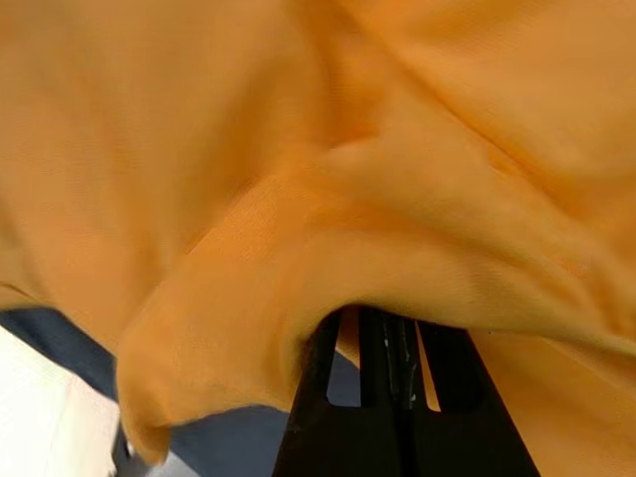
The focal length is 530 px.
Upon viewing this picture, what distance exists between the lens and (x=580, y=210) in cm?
11.0

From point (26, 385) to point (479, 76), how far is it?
44.33 inches

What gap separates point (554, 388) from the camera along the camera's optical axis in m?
0.12

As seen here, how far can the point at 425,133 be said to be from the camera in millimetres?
113

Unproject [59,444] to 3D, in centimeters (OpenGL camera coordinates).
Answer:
(-49.9, -40.0, -102.1)

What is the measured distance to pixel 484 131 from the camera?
0.368 feet

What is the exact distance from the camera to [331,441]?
0.08 meters

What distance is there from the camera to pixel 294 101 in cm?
12.6

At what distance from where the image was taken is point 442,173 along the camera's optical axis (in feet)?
0.36

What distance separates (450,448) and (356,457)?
0.01 metres

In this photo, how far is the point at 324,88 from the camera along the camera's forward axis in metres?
0.12

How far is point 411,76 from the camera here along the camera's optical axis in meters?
0.12

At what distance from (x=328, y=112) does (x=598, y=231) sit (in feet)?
0.21

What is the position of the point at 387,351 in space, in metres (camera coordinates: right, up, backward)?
(0.013, -0.020, -0.094)

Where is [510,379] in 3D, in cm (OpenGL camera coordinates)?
(4.6, -3.4, -12.4)

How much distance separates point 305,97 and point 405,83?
0.93 inches
